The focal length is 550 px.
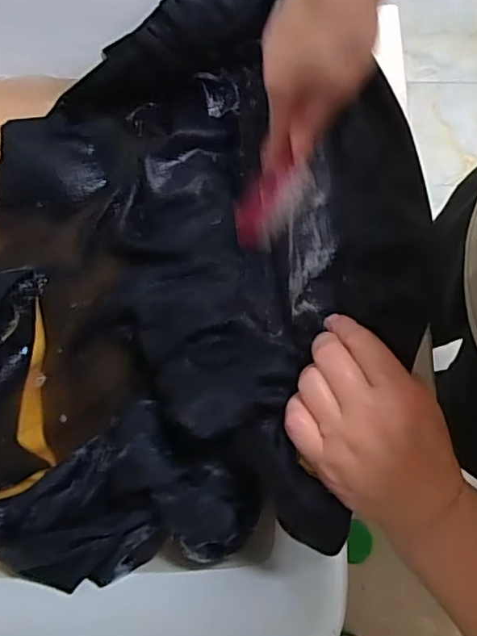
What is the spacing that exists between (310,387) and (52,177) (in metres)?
0.294

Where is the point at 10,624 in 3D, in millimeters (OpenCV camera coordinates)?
(-134, 181, 369)

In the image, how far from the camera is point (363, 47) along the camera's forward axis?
291mm

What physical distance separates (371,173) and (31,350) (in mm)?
286

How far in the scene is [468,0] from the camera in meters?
1.388

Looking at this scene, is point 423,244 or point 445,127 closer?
point 423,244

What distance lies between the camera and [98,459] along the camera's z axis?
0.400 m

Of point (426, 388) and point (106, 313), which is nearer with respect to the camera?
point (426, 388)

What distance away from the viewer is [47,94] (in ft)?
1.635

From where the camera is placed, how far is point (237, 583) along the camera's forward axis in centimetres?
37.4

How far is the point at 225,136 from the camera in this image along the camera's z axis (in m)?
0.447

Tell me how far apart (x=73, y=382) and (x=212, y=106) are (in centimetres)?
25.0

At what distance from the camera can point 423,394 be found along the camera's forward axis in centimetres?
28.0

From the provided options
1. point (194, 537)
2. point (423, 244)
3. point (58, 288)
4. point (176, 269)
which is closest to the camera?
point (423, 244)

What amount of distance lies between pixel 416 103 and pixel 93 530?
4.336 feet

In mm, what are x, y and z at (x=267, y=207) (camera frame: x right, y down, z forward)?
(23, -83, 406)

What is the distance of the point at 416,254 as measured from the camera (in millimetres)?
316

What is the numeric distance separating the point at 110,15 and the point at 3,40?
0.095m

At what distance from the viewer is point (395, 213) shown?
1.095 feet

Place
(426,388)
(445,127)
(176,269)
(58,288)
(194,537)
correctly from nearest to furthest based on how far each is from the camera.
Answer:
(426,388) < (194,537) < (176,269) < (58,288) < (445,127)

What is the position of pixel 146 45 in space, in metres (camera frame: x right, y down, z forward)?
(-0.072, -0.217, 0.426)

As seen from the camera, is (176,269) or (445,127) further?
(445,127)

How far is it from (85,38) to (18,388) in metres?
0.286
